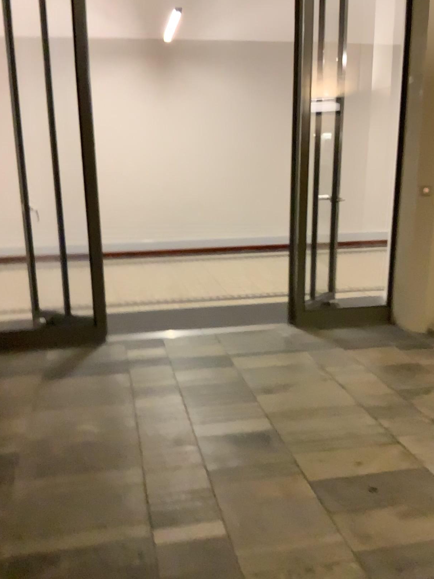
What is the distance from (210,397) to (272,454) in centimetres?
77

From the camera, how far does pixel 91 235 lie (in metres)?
4.54

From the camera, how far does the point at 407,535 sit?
233 cm

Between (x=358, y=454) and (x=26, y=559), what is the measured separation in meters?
1.65

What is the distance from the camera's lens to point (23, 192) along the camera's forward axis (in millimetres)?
3896

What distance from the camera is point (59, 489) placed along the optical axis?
8.77 ft

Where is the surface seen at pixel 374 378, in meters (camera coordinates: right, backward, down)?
(1.07, -3.92, 0.61)

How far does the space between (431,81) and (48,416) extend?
369cm

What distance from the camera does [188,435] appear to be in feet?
10.4

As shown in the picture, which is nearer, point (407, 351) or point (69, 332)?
point (407, 351)

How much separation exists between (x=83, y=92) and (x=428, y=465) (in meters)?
3.46

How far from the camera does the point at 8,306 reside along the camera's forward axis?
197 inches

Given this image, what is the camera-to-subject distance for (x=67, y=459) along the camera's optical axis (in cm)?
293

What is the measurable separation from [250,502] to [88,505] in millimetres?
715

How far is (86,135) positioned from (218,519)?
3.04 meters

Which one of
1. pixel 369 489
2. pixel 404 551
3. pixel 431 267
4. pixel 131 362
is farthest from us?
pixel 431 267

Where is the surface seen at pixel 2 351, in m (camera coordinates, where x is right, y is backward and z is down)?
(-1.66, -4.48, 0.48)

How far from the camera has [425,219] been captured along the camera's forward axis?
4670mm

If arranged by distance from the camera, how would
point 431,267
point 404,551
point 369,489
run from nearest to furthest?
point 404,551 → point 369,489 → point 431,267

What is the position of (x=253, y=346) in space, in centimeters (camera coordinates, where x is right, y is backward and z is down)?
(29, -458, 45)

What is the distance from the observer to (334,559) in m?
2.19

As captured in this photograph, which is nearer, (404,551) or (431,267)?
(404,551)

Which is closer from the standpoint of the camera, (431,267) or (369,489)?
(369,489)
